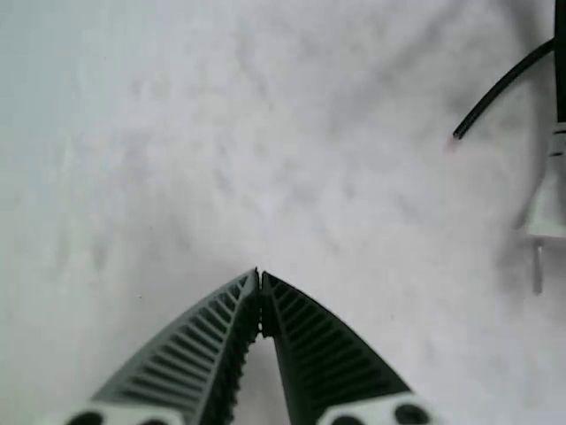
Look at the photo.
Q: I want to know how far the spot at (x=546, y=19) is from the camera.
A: 12.1 centimetres
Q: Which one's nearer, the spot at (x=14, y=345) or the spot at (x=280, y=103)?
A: The spot at (x=280, y=103)
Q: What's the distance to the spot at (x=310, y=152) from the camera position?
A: 13.8 centimetres
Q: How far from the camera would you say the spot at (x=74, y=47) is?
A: 18.4 centimetres
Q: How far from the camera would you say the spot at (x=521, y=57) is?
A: 12.2 centimetres
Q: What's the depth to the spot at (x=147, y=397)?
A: 8.0 centimetres
